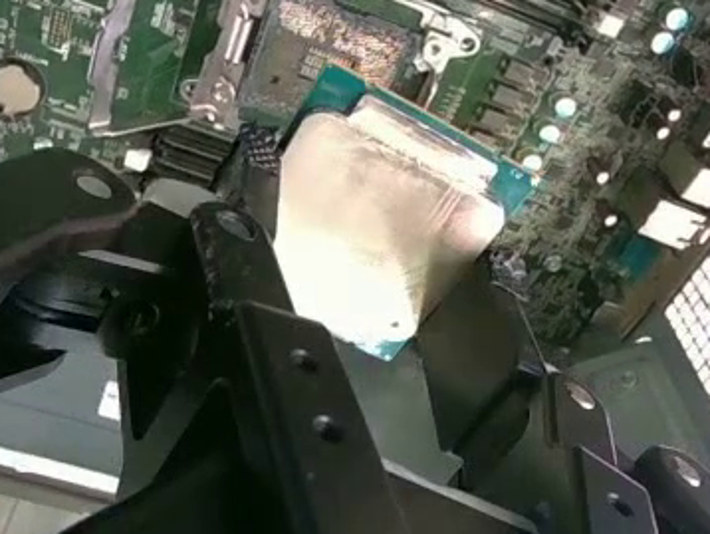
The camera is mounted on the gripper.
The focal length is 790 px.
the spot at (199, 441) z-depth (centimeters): 8
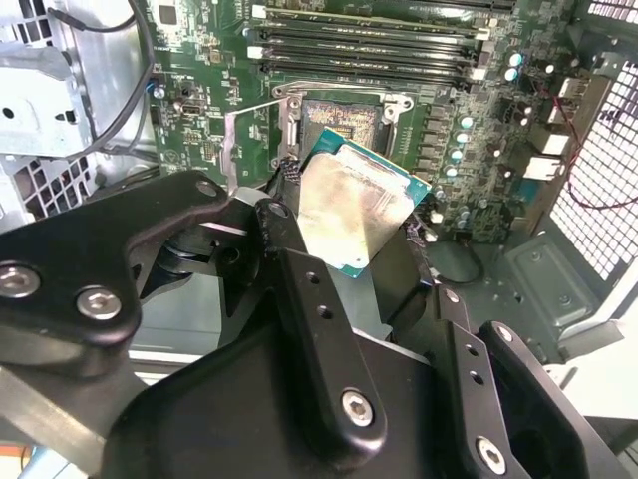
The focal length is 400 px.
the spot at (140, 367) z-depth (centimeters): 23
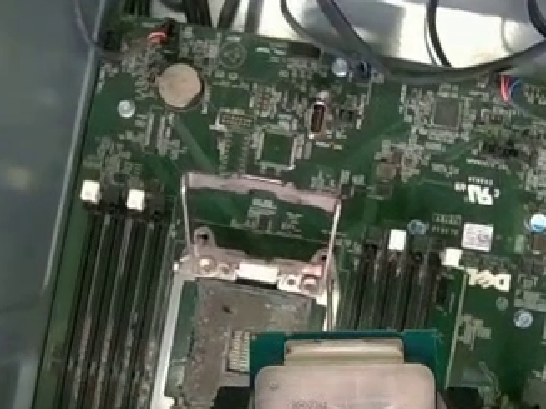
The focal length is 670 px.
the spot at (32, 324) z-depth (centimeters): 30
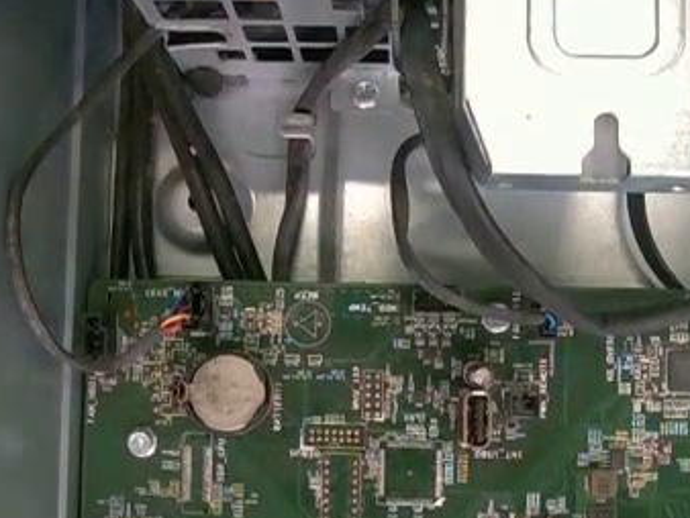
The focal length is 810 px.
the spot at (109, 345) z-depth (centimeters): 22
